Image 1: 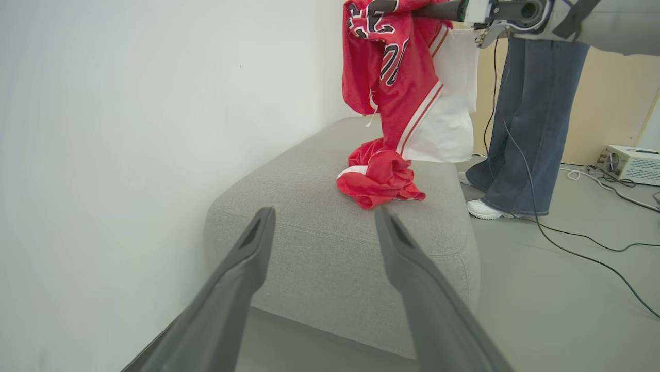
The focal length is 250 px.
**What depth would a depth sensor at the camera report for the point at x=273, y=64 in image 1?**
~768 millimeters.

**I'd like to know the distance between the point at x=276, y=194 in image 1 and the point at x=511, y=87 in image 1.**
~1017 millimeters.

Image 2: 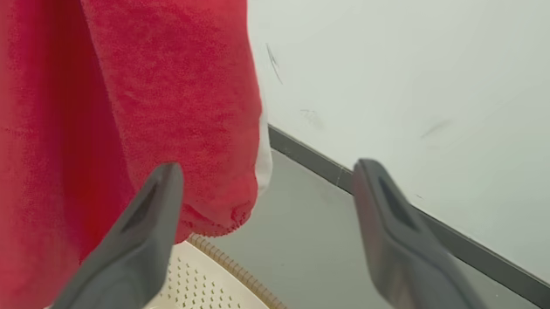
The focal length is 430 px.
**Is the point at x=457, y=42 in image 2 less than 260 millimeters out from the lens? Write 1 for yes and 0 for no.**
0

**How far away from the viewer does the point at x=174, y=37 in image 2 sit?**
~150 millimeters.

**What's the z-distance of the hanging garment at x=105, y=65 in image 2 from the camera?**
~148 millimeters.

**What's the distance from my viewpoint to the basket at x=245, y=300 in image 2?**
~443 millimeters.

